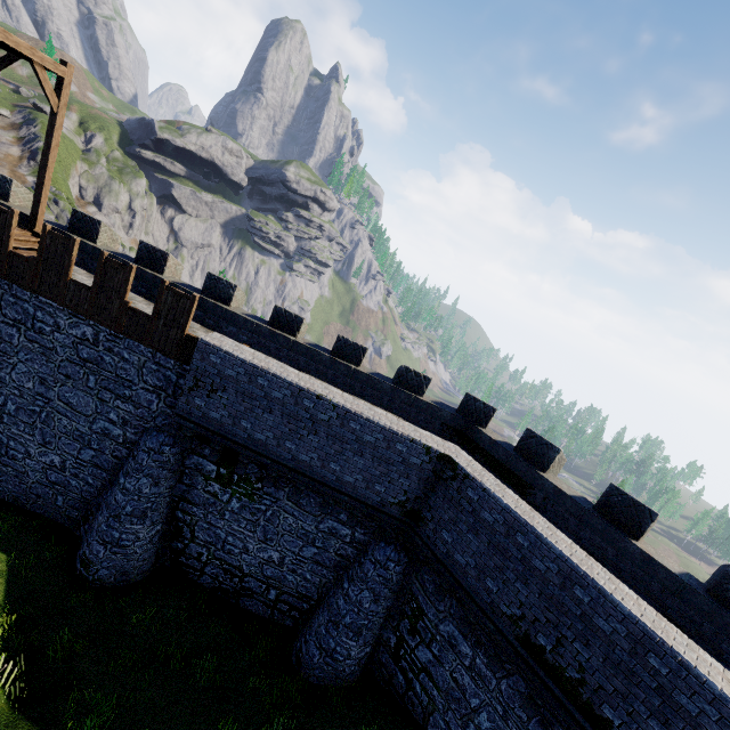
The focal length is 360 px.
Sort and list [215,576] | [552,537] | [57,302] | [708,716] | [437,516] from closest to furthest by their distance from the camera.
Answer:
[708,716] < [552,537] < [437,516] < [57,302] < [215,576]

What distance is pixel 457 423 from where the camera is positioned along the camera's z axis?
48.7ft

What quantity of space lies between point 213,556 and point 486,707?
31.1 ft

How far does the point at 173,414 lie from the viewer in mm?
11953

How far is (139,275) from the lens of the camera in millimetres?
14656

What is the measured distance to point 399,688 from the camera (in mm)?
11297

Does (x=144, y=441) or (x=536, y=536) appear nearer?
(x=536, y=536)

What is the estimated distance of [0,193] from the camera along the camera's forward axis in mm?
14797

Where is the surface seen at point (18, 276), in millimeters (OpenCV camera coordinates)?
(-10803, -2759, 11391)

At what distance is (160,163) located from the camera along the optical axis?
7994 cm

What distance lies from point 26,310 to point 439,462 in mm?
13836

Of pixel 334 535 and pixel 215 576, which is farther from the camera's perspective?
pixel 215 576

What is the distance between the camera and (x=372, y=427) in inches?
423

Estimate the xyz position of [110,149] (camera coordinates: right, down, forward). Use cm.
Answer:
(-5190, -4377, 7431)

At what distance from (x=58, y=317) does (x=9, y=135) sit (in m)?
75.4

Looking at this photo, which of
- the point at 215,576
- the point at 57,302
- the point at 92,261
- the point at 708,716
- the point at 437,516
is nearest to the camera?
the point at 708,716

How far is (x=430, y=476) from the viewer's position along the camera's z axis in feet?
35.7

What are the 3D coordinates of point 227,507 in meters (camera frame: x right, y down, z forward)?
(-4.71, 4.87, 12.52)

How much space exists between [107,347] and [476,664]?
14.2 meters

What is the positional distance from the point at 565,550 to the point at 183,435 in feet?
37.5

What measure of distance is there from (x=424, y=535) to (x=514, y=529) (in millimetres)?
2833

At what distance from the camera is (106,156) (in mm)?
73625

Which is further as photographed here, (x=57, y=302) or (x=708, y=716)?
(x=57, y=302)
